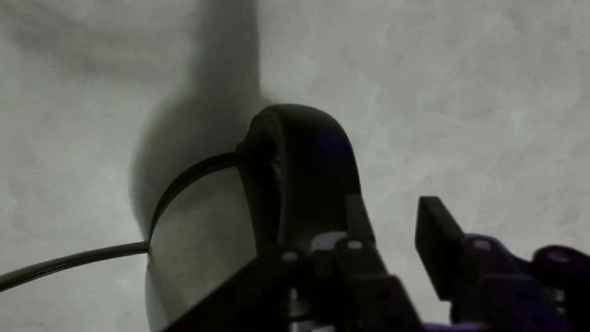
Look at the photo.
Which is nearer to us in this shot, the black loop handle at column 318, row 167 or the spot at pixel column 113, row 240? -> The closer one is the black loop handle at column 318, row 167.
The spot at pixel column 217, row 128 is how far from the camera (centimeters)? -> The depth is 39.1cm.
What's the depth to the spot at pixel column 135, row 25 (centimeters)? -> Roughly 35.6cm from the viewpoint.
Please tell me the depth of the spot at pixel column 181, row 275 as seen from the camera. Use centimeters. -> 27.5cm.
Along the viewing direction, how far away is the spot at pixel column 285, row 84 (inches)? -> Approximately 15.6in.
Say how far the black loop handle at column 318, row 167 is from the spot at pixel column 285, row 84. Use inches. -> I get 8.3in.
